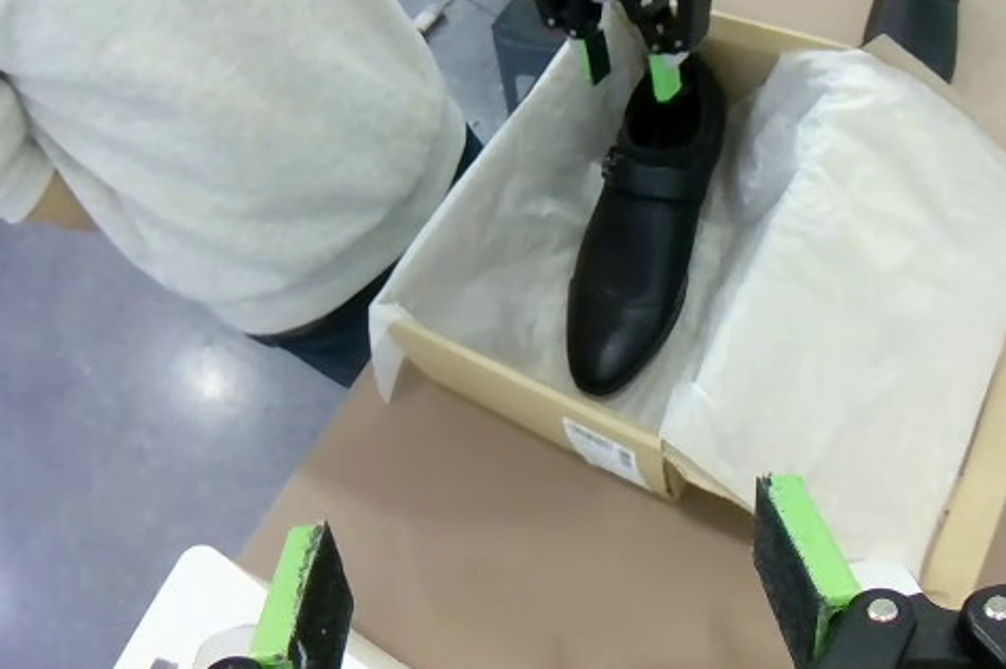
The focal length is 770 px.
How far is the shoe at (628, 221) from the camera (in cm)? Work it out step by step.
Actual size ≈ 7.4 cm
Edges: (594, 212), (692, 239)
Size in the image = √((692 - 594)² + (239 - 212)²) = 102 px
Depth = focal length · actual size / size in the image = 770 · 7.4 / 102 = 55.9 cm
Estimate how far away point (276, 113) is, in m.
0.555
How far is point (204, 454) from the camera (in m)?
1.701
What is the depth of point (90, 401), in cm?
185.6
